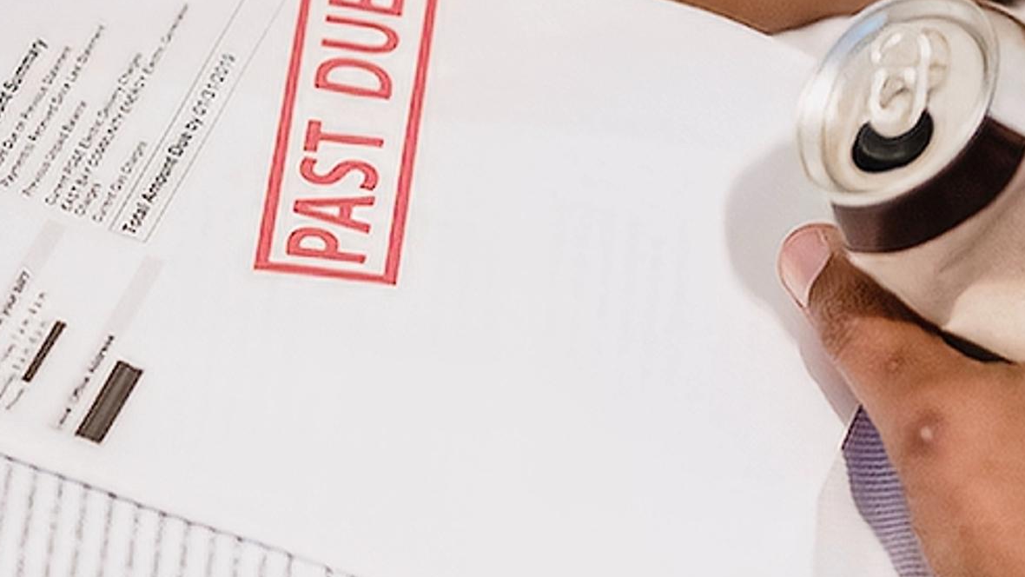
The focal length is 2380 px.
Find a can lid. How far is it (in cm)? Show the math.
Pixel: (897, 96)
Endpoints: (823, 188), (974, 3)
Apparent span = sqrt((974 - 823)^2 + (188 - 3)^2) = 239 px
Actual span: about 5.6 cm
Depth = focal length * actual span / apparent span = 2380 * 5.6 / 239 = 55.8 cm
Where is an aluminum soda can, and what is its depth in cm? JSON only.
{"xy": [966, 175], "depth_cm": 53.7}
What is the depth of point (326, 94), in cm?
68.6
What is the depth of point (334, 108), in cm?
68.5
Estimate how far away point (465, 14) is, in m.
0.708
